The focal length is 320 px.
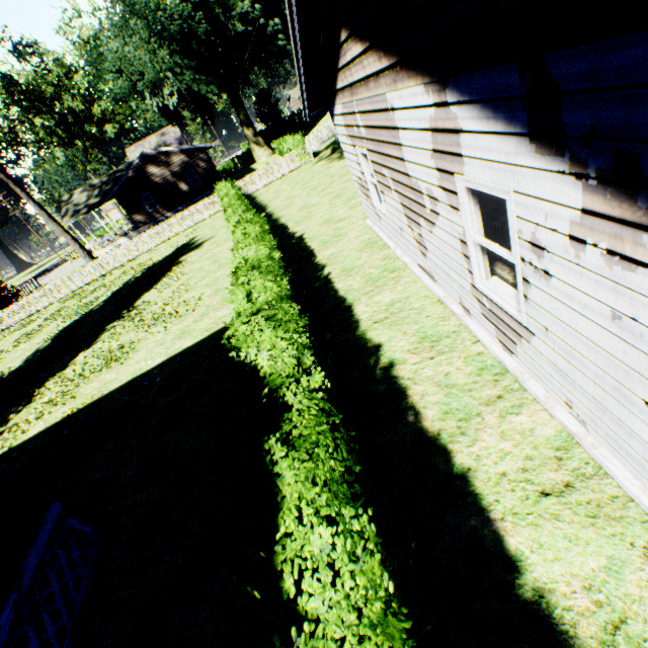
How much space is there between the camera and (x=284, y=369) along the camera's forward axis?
384 cm

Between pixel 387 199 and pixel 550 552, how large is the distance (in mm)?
6486

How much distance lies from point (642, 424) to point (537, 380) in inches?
57.2

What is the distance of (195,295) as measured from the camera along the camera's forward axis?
1294cm

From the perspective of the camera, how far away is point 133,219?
3316cm

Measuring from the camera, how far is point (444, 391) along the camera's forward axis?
4750mm

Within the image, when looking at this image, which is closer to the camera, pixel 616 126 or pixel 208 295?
pixel 616 126

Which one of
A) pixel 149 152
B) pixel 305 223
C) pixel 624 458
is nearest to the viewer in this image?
pixel 624 458

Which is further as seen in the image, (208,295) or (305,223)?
(305,223)

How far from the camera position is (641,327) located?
7.11 ft

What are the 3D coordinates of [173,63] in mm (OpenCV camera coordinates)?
(-15314, -26555, 33000)

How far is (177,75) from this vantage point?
112 feet

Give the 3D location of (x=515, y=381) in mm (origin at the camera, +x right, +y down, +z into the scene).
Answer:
(2609, 778, 4406)

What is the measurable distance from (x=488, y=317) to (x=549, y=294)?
1.66 meters

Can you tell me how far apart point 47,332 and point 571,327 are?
24.6 meters

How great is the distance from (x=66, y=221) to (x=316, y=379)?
3907 centimetres

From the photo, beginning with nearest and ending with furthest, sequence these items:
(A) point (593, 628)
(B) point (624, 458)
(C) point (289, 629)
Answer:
(C) point (289, 629)
(A) point (593, 628)
(B) point (624, 458)

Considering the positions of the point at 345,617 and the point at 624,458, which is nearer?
the point at 345,617

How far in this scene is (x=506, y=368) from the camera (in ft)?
14.8

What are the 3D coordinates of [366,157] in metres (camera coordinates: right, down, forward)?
(1.04, -4.14, 8.05)

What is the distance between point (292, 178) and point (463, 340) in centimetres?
2311

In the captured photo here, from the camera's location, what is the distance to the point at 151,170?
104 ft

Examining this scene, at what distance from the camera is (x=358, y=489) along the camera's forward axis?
2621 millimetres
